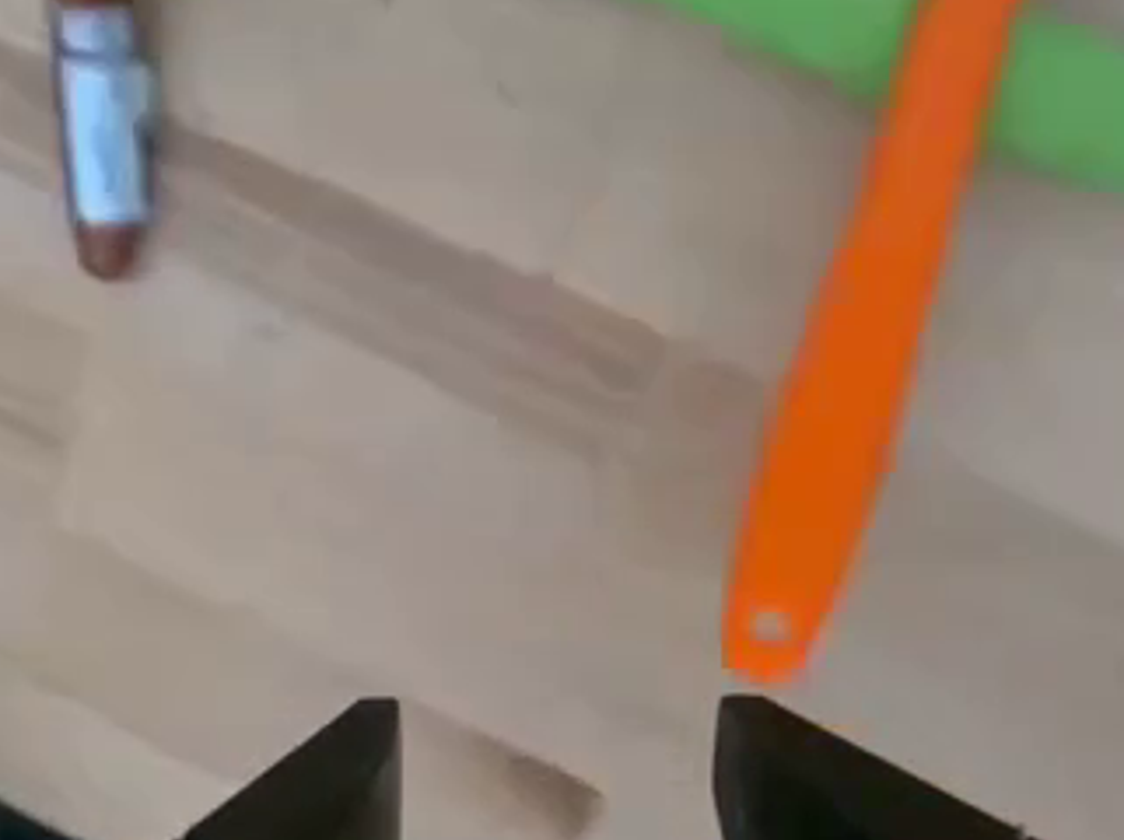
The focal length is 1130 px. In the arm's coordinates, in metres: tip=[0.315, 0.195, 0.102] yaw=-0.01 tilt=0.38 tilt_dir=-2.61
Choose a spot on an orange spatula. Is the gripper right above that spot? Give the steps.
Orange spatula: at (884, 281)
Spot straight below the gripper: (700, 369)
Offset right in the picture ≈ 0.025 m
Offset up in the picture ≈ 0.024 m
Picture right, in the arm's axes = (cos(yaw), sin(yaw)) = (cos(-0.01), sin(-0.01)) = (1.000, -0.010)
Picture up, in the arm's axes = (-sin(yaw), cos(yaw)) = (0.010, 1.000)
Move = offset right * picture right + offset up * picture up = 0.025 * (1.000, -0.010) + 0.024 * (0.010, 1.000) = (0.025, 0.024) m
New position = tip + move = (0.315, 0.195) + (0.025, 0.024) = (0.340, 0.219) m
Distance to move = sqrt(0.025^2 + 0.024^2) = 0.035 m
Lined up (within 0.02 m)? 0.035 >= 0.02, so no
